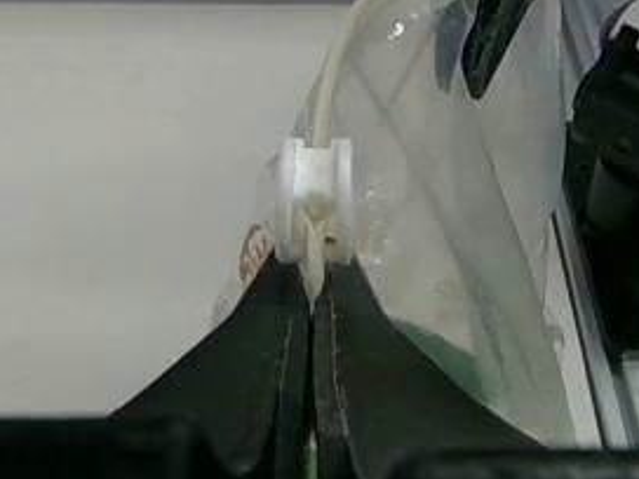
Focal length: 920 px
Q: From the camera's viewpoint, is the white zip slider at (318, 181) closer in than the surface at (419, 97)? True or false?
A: True.
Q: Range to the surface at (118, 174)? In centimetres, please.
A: 64.6 centimetres.
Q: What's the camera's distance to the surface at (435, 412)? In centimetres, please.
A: 8.3 centimetres.
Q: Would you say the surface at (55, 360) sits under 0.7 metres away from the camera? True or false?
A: True.
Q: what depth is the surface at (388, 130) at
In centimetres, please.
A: 18.3 centimetres.
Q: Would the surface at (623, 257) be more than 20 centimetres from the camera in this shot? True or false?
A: True.
